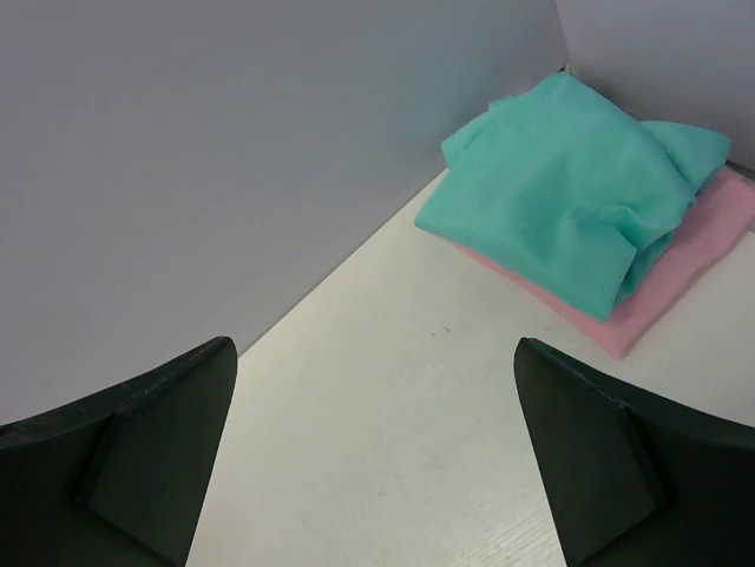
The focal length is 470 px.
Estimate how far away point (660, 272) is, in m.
0.393
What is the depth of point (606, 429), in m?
0.087
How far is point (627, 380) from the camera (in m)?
0.394
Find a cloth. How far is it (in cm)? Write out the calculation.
Location: (570, 191)
Edge pixels: (521, 274), (609, 103)
Span in pixels = √((609 − 521)² + (274 − 103)²) = 192 px
True span ≈ 17.6 cm
Distance = focal length × true span / span in pixels = 470 × 17.6 / 192 = 43.1 cm
